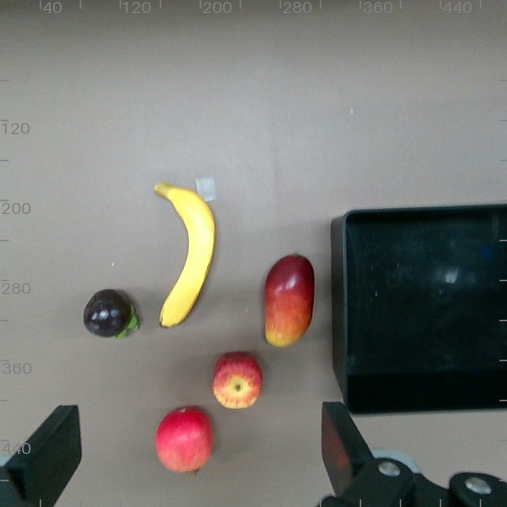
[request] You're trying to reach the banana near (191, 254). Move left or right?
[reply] left
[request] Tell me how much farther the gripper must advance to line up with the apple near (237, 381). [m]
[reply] about 0.339 m
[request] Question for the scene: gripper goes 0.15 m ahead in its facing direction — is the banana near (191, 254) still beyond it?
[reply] yes
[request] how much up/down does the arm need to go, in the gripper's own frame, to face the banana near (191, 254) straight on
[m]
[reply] up: 0.036 m
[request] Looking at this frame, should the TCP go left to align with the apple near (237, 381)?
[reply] no
